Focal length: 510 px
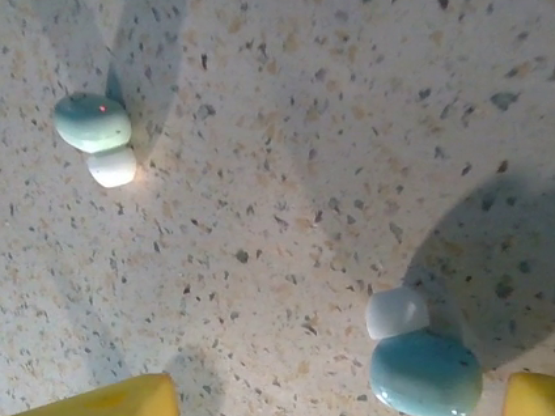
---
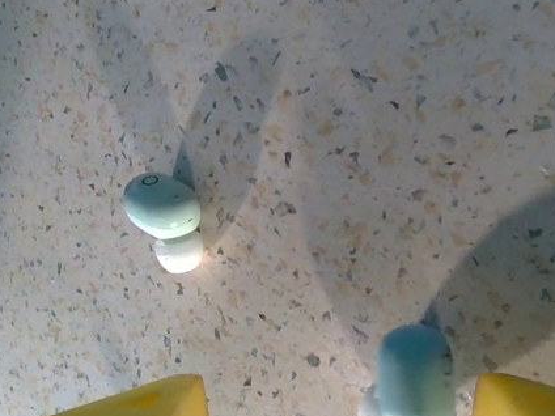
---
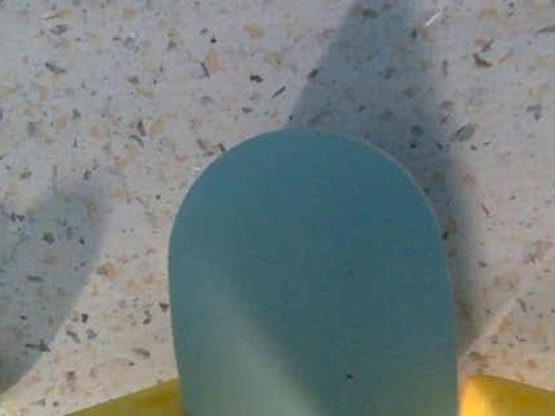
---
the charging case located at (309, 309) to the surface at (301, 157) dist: 2.1 centimetres
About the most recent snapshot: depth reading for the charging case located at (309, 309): 6.9 centimetres
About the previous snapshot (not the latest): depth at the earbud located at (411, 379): 9.4 centimetres
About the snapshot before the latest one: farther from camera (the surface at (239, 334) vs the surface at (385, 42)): the surface at (239, 334)
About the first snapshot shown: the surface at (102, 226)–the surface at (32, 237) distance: 4.0 centimetres
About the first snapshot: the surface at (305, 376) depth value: 12.2 centimetres
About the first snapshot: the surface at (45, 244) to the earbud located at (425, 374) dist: 13.8 centimetres
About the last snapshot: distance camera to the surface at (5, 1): 10.6 centimetres
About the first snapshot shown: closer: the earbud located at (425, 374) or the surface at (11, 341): the earbud located at (425, 374)
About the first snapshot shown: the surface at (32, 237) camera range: 18.4 centimetres
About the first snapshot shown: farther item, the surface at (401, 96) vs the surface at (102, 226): the surface at (102, 226)
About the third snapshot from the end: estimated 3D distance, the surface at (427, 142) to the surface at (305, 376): 6.3 centimetres
